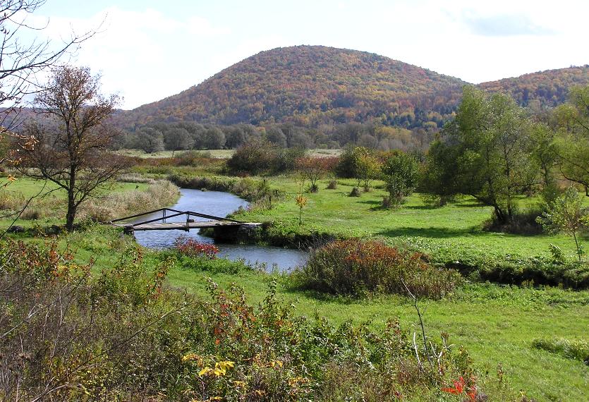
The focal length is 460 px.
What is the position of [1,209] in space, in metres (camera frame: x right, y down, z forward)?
(-16.30, 0.45, 25.52)

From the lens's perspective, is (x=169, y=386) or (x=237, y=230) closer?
(x=169, y=386)

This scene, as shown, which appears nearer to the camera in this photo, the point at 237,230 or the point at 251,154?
the point at 237,230

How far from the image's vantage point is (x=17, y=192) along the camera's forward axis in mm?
30672

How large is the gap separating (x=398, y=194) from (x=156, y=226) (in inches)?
765

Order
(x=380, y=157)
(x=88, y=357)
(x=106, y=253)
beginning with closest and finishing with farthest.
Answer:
(x=88, y=357)
(x=106, y=253)
(x=380, y=157)

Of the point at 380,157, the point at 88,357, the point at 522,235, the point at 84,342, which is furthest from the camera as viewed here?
the point at 380,157

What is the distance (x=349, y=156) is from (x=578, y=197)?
38124 mm

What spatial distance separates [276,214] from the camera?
30812mm

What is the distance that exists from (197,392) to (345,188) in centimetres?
4253

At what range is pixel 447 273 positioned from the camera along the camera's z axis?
1475 cm

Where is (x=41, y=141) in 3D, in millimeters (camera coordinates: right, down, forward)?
(-9088, -2145, 16531)

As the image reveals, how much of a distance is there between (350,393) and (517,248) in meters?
15.7

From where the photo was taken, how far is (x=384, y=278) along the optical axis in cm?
1445

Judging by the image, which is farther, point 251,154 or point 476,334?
point 251,154

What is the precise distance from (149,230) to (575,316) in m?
20.5

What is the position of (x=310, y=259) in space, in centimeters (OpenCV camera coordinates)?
(57, 206, 1625)

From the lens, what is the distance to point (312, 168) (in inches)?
2002

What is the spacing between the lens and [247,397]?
5242 millimetres

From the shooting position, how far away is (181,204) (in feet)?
133

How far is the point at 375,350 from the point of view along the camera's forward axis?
290 inches

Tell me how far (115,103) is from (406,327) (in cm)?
1522

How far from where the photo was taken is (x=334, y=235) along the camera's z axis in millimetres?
23266
